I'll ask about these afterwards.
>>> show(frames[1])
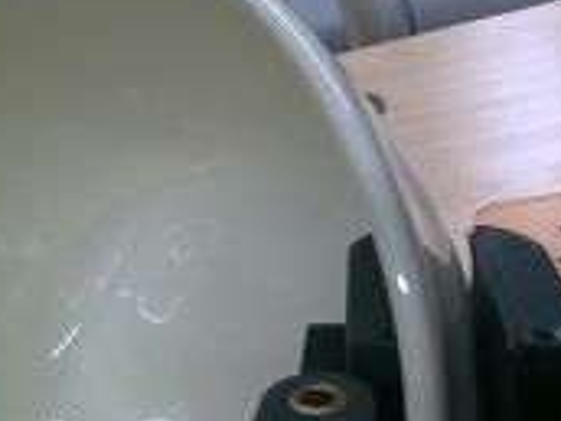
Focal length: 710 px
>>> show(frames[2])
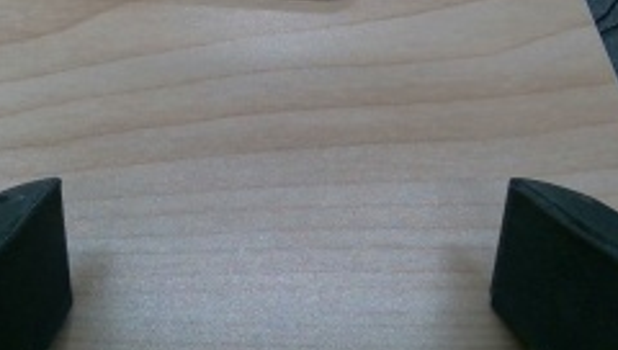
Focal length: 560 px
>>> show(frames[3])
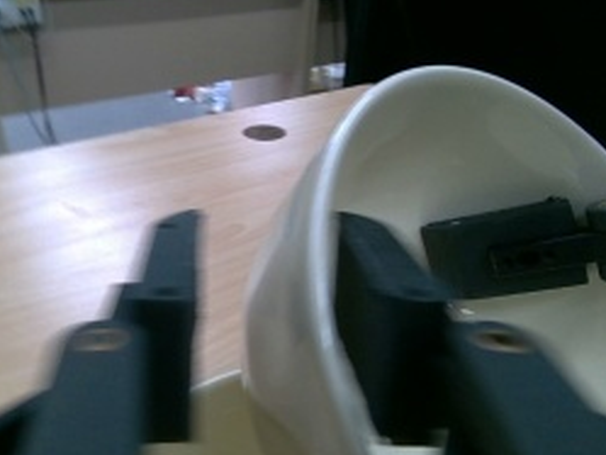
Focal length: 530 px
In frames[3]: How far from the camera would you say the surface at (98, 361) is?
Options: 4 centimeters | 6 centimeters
6 centimeters

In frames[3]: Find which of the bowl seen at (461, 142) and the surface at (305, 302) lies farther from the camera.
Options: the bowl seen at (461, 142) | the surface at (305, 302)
the bowl seen at (461, 142)

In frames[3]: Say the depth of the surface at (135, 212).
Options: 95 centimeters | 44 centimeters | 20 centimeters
44 centimeters

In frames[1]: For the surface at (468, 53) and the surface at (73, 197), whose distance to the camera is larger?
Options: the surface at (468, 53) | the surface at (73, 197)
the surface at (468, 53)

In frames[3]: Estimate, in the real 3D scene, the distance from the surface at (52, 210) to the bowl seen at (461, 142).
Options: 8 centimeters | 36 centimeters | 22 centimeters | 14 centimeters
36 centimeters

